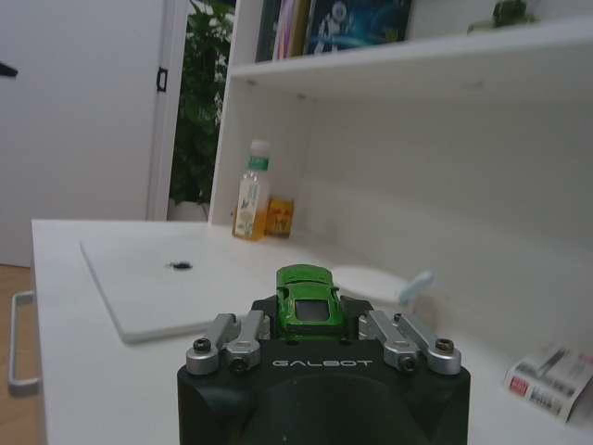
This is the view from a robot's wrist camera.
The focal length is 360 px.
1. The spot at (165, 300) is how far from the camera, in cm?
43.0 centimeters
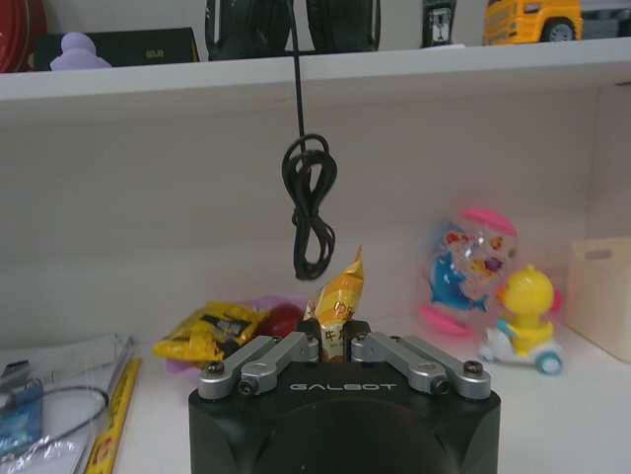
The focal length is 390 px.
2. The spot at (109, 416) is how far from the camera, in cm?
40.7 centimeters
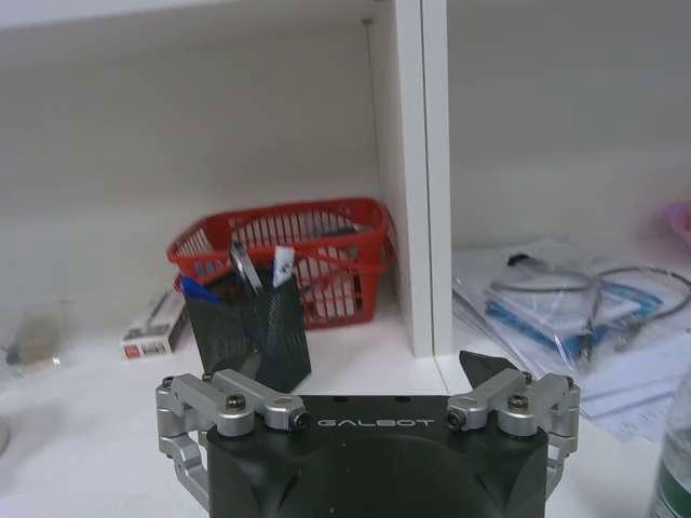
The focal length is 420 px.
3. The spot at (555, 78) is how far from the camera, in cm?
54.6 centimeters
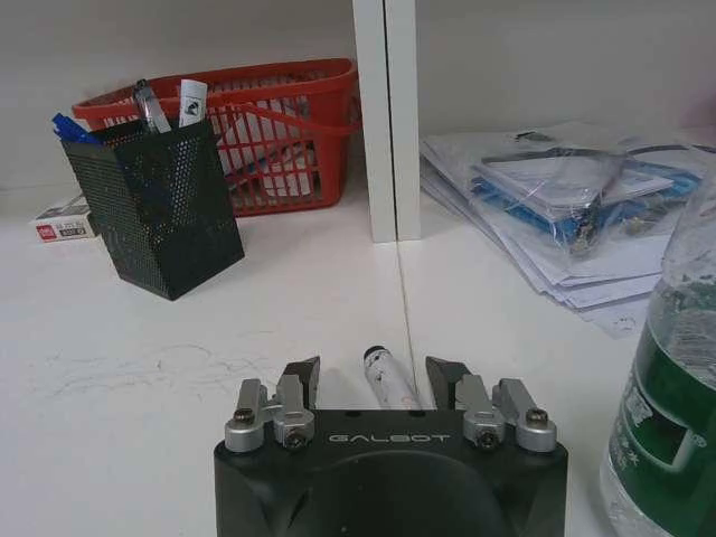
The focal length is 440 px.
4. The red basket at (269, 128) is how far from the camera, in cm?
36.7 centimeters
